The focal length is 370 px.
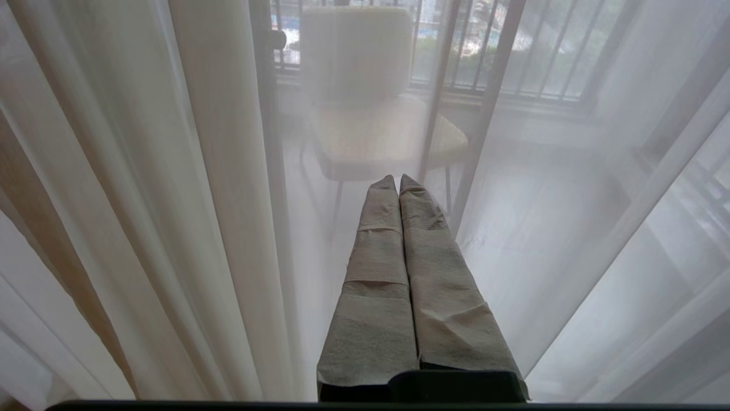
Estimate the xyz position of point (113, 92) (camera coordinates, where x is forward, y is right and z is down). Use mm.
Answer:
(354, -242, -113)

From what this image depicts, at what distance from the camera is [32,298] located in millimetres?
484

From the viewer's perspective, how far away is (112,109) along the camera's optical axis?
0.362 meters

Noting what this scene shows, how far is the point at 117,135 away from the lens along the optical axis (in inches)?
14.88

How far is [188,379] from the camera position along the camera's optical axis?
686mm

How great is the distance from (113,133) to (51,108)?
51mm

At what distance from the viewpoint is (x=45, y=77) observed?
322mm

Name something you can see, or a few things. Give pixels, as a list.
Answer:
- sheer curtain [570, 200]
- pale chair [370, 114]

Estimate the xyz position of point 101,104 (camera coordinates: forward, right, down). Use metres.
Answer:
(0.354, -0.254, -0.102)

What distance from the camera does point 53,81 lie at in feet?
1.069

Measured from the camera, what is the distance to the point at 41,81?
0.321m

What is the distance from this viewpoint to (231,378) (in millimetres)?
735
